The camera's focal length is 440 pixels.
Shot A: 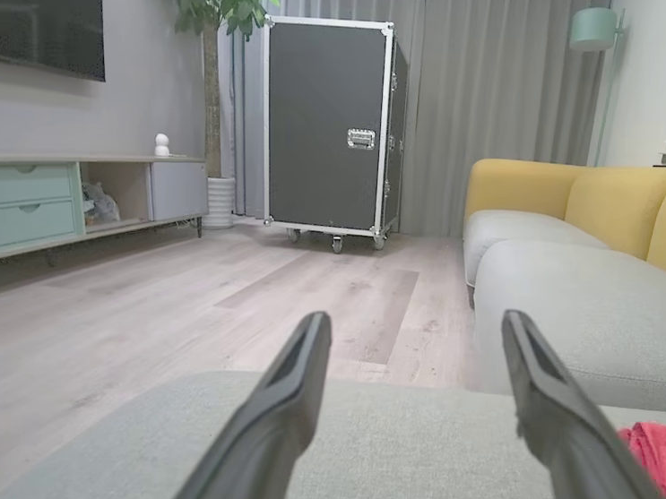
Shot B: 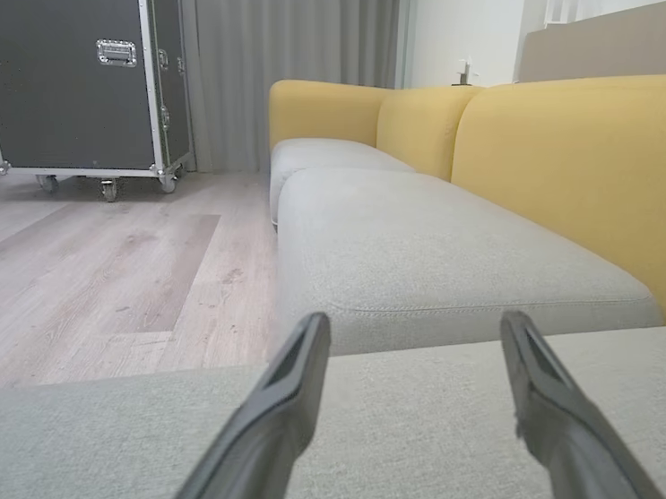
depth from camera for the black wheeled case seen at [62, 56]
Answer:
7.2 ft
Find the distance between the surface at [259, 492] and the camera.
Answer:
0.2 ft
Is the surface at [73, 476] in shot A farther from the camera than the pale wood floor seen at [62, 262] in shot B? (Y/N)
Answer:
N
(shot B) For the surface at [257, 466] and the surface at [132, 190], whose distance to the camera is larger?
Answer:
the surface at [132, 190]
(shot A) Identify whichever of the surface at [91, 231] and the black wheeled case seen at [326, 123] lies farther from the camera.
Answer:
the black wheeled case seen at [326, 123]
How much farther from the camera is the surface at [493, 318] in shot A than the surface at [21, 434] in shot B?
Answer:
2.2 ft
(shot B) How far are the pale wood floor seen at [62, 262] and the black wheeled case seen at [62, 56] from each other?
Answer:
3.7 ft
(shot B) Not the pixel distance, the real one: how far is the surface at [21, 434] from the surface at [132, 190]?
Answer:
8.7 ft
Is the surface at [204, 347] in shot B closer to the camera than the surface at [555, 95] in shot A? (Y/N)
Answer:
Y
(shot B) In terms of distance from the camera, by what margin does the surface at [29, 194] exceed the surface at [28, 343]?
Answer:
4.6 ft
